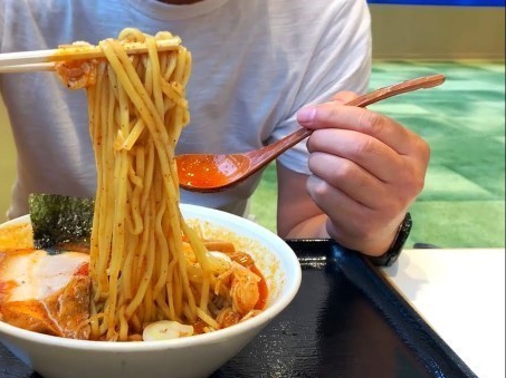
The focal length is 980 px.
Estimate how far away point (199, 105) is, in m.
0.799
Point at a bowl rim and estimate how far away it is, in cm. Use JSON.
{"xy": [144, 345], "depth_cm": 48.2}
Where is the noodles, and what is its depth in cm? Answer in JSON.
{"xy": [143, 195], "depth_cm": 55.1}
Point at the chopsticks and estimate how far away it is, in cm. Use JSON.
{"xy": [18, 59], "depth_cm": 50.4}
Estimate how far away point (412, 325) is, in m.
0.596
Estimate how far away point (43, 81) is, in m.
0.798
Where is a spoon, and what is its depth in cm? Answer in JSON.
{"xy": [258, 158], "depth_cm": 67.7}
